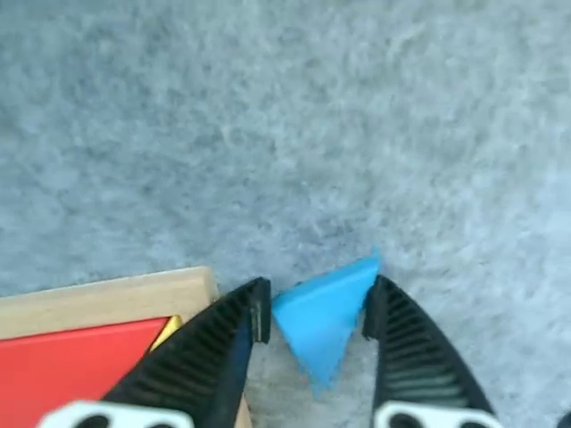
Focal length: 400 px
1. I'd like the distance from the camera to the small blue triangle near x=322, y=313. [inches]
4.5 inches
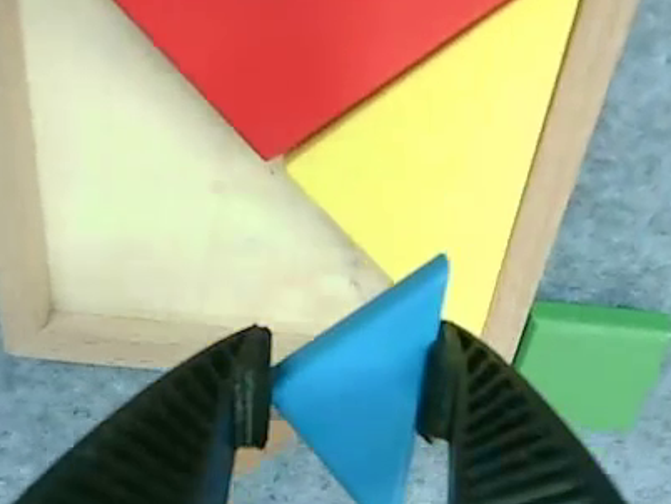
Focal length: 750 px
2. I'd like the distance from the camera to the yellow triangle near x=448, y=174. [inches]
6.0 inches
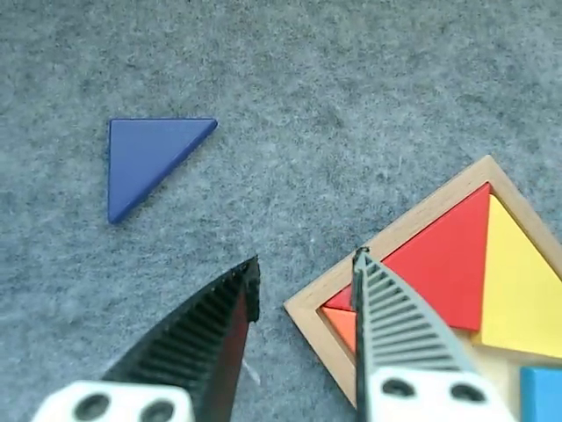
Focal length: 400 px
3. I'd like the distance from the camera to the dark blue triangle near x=149, y=163. [inches]
6.9 inches
